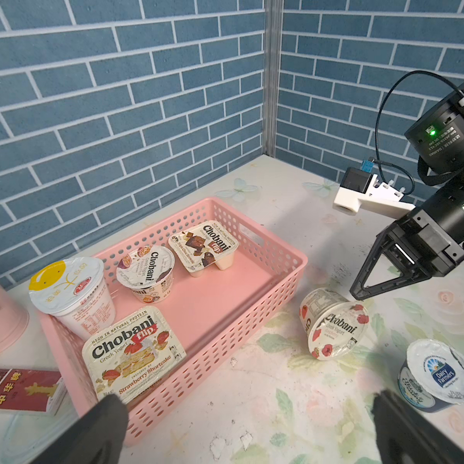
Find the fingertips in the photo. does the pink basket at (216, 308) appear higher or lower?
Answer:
higher
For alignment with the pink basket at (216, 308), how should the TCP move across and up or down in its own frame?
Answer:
left: 5.3 cm / down: 19.5 cm
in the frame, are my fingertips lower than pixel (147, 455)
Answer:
no
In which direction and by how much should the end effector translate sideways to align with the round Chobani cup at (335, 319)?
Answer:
right: 11.4 cm
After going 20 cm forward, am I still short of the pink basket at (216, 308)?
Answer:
yes
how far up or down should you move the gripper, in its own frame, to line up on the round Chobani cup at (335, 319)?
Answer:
down: 14.3 cm
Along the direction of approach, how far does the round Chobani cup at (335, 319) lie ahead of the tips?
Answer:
20.1 cm
